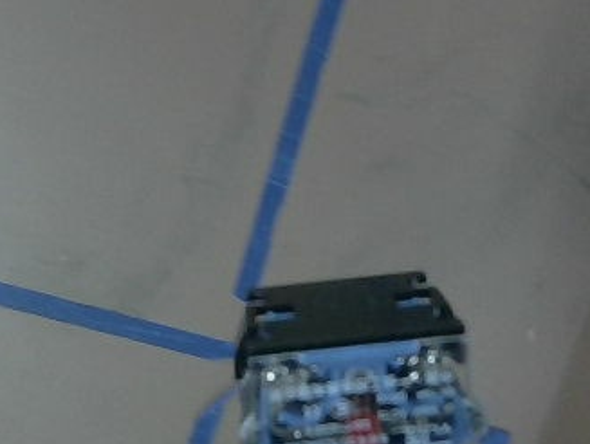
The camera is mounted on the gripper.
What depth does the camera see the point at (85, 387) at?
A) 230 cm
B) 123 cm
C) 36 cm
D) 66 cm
C

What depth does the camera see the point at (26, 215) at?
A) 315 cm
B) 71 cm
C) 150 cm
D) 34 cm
D

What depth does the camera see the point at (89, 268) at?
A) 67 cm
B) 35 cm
B

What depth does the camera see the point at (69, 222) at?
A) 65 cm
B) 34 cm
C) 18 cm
B

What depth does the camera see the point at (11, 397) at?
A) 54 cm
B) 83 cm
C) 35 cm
C

